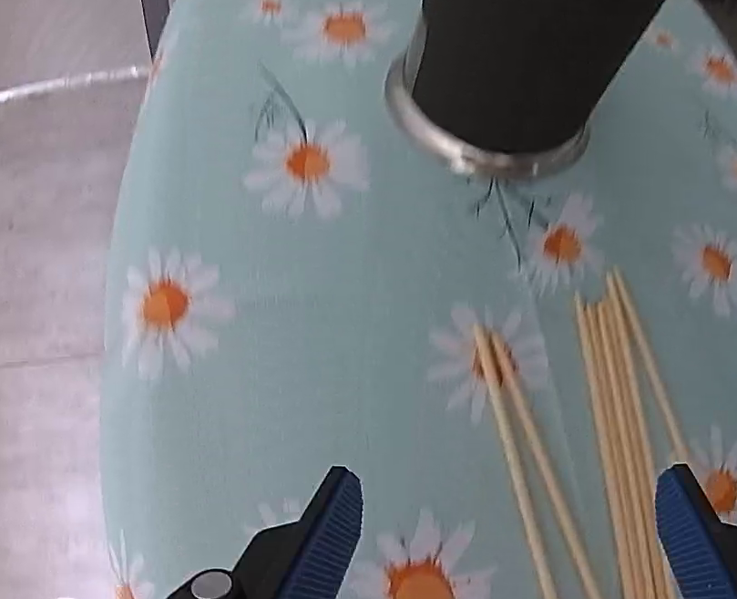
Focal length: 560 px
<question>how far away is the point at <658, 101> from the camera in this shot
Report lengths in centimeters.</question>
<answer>The camera is 33.1 centimeters from the point at <658, 101>.</answer>
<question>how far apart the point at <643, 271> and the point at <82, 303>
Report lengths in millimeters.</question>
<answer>I'd say 1198 millimeters.</answer>
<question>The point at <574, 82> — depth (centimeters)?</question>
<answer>The depth is 23.3 centimeters.</answer>
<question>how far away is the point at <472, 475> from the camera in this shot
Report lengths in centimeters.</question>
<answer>Looks like 22.2 centimeters.</answer>
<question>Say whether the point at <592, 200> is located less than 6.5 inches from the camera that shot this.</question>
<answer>no</answer>
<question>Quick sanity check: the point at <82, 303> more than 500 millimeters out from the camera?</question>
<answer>yes</answer>
